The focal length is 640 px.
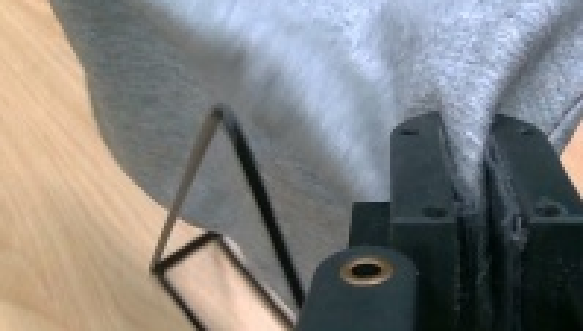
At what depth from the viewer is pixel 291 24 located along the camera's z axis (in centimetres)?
16.4

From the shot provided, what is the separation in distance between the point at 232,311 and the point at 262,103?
0.571ft

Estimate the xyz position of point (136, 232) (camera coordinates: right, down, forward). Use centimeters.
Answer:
(-7.7, 3.4, 34.6)

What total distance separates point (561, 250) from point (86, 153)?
13.42 inches

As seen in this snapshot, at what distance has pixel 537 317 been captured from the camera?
0.077 meters

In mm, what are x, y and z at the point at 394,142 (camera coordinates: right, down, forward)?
(16, -4, 96)

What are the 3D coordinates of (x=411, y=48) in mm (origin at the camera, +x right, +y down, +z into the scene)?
(26, -25, 134)

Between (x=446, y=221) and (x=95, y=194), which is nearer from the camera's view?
(x=446, y=221)

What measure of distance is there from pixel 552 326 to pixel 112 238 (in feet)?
0.962

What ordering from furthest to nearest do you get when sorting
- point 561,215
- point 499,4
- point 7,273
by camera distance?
point 7,273
point 499,4
point 561,215

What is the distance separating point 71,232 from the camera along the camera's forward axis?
1.144 feet

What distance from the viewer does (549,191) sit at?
7.9 cm

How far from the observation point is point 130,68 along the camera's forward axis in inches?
8.00

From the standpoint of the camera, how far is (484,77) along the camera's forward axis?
10.6cm

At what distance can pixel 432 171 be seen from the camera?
8.7 cm

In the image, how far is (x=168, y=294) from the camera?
0.321 metres

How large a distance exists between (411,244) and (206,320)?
0.247 m

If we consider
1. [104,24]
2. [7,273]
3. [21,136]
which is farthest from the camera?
[21,136]

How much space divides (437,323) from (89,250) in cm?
28.9

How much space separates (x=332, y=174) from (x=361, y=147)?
11mm

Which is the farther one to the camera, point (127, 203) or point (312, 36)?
point (127, 203)

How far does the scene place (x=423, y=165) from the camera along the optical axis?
0.088m

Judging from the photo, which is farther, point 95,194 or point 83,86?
point 83,86
